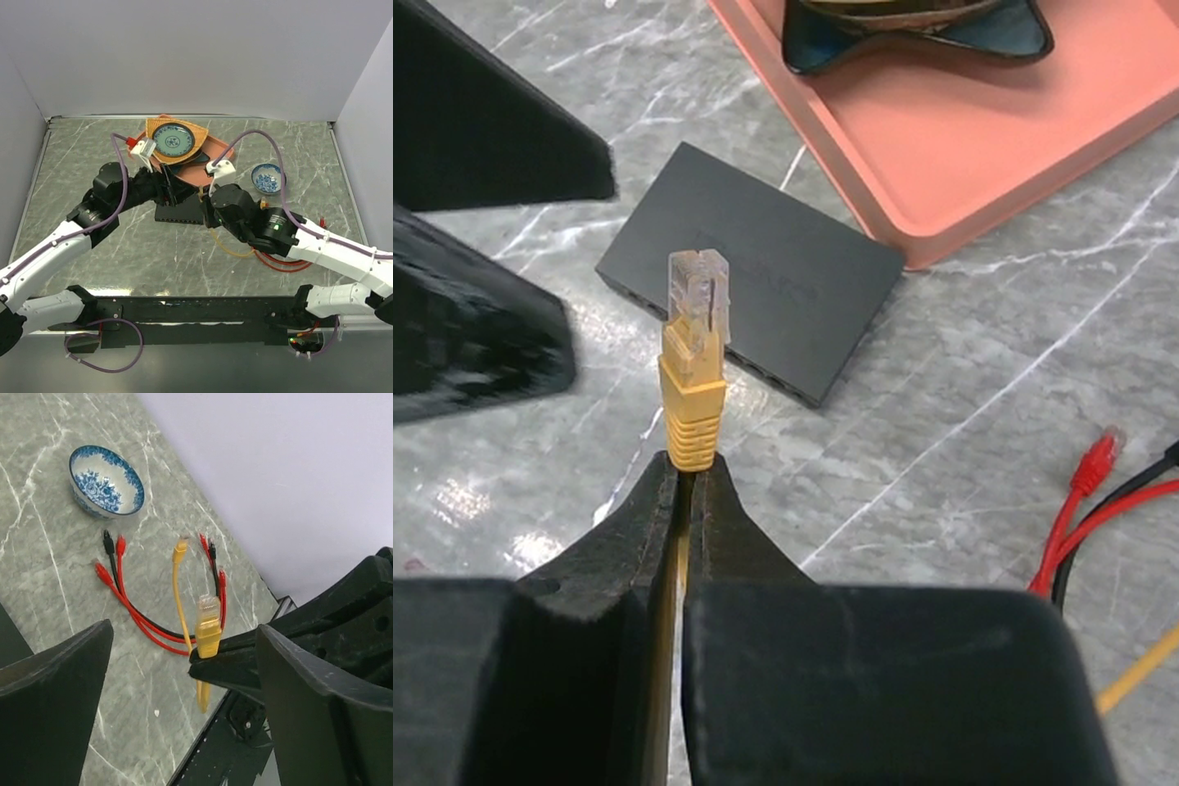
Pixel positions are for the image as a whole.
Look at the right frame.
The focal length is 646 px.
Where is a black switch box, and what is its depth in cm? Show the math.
Location: (749, 270)
Opposite edges: (640, 201), (863, 334)
Size in the image = √((863 − 640)² + (334 − 201)²) = 260 px
True size ≈ 15.9 cm
Depth = focal length × true size ÷ size in the image = 646 × 15.9 ÷ 260 = 39.5 cm
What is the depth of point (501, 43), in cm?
46.7
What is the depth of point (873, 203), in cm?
37.3
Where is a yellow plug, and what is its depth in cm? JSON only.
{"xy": [696, 327], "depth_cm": 11.1}
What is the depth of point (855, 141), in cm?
39.9
